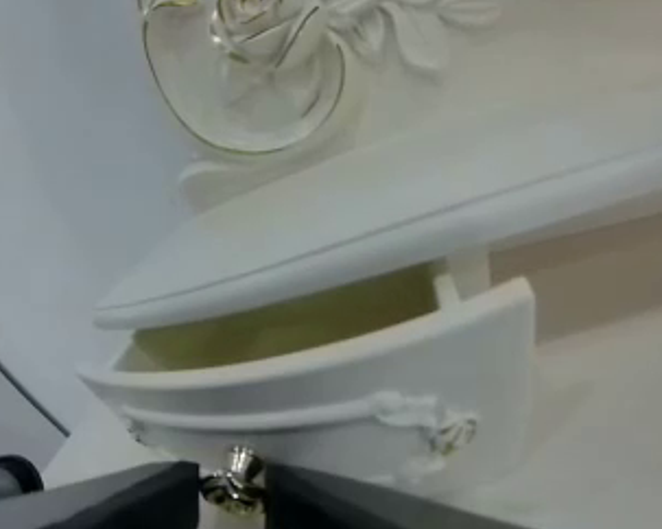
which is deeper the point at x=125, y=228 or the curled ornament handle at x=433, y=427 The point at x=125, y=228 is deeper.
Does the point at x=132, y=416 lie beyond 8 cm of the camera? Yep.
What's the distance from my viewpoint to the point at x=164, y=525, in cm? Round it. Approximately 6 cm.
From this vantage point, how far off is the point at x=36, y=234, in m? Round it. Depth: 0.31 m.
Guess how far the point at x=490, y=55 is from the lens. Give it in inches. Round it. Its depth is about 7 in.
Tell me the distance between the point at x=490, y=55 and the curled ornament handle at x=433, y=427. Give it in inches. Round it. Around 7 in.
